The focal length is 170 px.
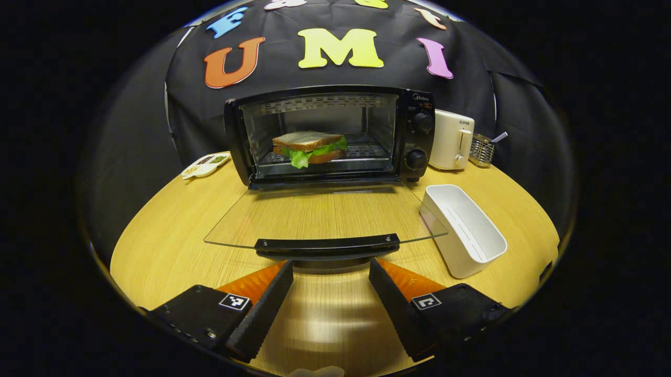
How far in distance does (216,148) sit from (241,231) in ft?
2.041

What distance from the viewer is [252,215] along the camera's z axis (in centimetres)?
24.5

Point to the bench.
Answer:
(168, 235)

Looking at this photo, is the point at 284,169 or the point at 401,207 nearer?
the point at 401,207

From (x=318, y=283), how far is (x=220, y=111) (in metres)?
0.757

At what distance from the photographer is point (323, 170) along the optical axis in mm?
279

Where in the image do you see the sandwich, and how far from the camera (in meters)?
(309, 147), 0.247 meters

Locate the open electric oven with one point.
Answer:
[327,135]

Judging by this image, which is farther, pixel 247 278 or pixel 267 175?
pixel 267 175

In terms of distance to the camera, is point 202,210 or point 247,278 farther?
point 202,210

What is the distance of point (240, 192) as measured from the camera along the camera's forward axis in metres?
0.306

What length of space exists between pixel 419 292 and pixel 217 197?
37.4 cm

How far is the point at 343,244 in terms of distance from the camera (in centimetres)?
14.6

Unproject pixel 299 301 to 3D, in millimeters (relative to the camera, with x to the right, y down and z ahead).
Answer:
(-34, 124, 130)

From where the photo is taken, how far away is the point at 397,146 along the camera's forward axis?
0.242 metres

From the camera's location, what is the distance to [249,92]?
0.483 metres

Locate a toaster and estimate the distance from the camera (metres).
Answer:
(451,140), 0.279 metres

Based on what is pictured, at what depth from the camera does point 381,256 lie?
6.01 inches

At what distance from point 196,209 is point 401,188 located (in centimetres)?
41.0

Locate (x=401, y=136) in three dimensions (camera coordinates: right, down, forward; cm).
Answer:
(10.4, -9.6, 23.0)

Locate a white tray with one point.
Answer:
[464, 230]

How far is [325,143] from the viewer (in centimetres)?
26.3
